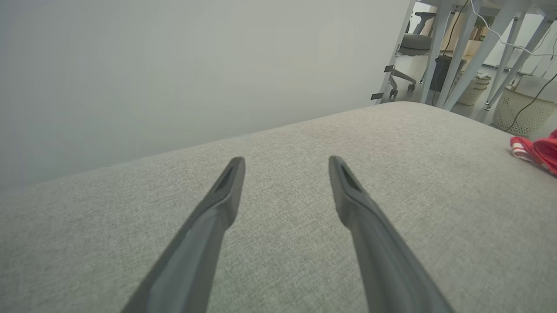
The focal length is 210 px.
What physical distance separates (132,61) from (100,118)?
0.115m

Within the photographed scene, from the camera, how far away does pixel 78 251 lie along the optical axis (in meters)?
0.128

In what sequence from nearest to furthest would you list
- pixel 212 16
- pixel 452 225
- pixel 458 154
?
pixel 452 225 < pixel 458 154 < pixel 212 16

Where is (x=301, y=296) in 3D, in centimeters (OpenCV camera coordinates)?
(1.4, 8.3, 11.8)

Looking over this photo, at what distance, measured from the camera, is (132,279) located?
0.385 feet

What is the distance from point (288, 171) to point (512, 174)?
291 mm

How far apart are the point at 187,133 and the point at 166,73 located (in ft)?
0.425

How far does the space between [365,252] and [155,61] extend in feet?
1.382

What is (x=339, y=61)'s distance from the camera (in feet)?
1.868

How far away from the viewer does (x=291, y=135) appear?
0.973 feet

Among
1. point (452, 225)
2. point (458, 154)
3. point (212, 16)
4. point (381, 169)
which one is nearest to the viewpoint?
point (452, 225)

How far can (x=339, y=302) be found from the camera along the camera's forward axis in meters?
0.116

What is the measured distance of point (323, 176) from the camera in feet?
0.708

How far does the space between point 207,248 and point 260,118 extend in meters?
0.485

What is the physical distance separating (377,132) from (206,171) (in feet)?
0.858

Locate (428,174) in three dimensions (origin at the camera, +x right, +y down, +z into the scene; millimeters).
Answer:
(171, 28, 236)

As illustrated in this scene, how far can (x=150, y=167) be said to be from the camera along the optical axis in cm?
21.6

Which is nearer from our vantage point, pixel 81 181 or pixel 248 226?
pixel 248 226

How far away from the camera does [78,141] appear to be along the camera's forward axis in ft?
1.169

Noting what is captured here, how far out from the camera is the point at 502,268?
5.56 inches

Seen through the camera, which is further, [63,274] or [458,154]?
[458,154]

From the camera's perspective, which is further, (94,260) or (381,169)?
(381,169)

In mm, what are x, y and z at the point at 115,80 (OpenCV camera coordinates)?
(-269, -114, 344)
